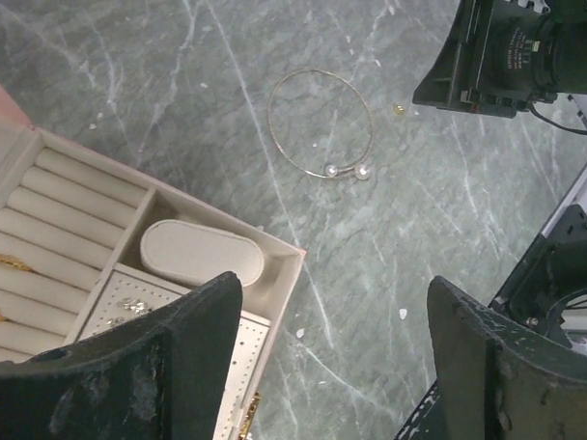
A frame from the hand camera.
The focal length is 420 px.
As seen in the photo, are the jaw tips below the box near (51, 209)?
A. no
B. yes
B
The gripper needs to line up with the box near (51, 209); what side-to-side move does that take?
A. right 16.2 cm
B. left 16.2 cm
B
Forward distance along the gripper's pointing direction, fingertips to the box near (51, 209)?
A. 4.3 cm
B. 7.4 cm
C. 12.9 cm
B
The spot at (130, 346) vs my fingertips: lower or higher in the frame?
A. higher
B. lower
B
